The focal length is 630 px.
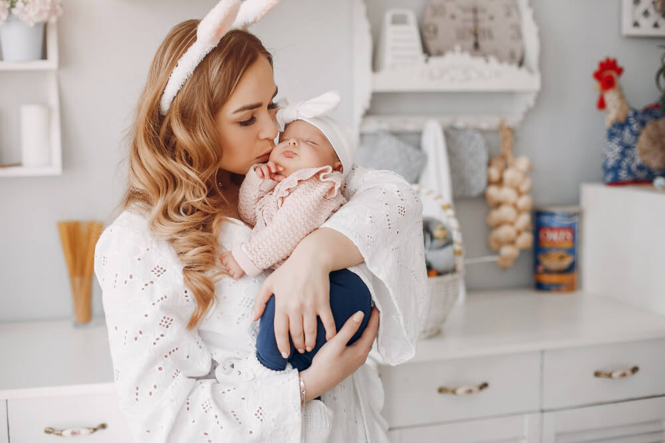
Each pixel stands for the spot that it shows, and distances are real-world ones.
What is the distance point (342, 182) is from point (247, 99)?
8.8 inches

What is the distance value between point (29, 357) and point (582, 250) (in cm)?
182

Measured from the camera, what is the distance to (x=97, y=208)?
73.5 inches

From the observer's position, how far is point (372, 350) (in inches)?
66.1

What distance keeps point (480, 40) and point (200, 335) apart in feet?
4.78

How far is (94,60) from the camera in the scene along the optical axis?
1.82 meters

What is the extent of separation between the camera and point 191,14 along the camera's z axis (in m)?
1.84

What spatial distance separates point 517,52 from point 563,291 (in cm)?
85

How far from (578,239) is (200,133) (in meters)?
1.67

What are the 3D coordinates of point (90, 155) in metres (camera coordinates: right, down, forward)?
(-0.72, -0.20, 1.85)

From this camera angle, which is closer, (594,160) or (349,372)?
(349,372)

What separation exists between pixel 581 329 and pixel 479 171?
1.97ft

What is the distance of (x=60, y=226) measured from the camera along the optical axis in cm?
177

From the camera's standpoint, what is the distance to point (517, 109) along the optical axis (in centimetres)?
215

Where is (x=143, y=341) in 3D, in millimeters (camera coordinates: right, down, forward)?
(-283, 180, 936)

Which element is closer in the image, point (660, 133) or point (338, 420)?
point (338, 420)

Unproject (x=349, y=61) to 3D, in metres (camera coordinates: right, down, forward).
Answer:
(0.05, -0.51, 1.99)

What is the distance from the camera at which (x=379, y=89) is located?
1.92m

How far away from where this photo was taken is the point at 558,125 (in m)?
2.24

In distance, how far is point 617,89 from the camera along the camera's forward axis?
2.12m

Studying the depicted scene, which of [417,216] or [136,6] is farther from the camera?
[136,6]

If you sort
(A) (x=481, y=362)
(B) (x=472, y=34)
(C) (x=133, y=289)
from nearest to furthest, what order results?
(C) (x=133, y=289) < (A) (x=481, y=362) < (B) (x=472, y=34)

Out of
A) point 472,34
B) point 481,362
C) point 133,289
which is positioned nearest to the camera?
point 133,289
